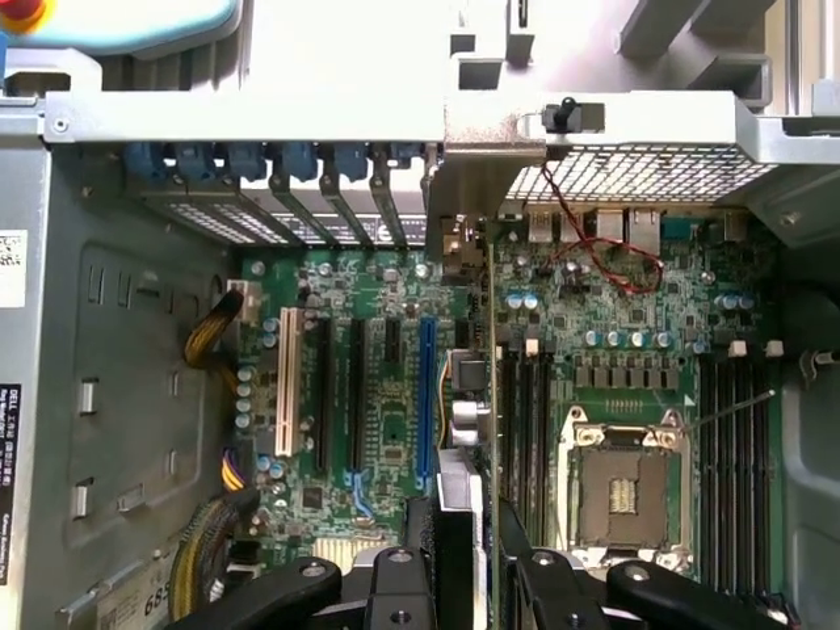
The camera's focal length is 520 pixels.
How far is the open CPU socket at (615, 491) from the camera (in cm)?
30.3
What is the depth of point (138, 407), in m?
0.229
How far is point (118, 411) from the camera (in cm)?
21.4
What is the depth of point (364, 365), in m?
0.312
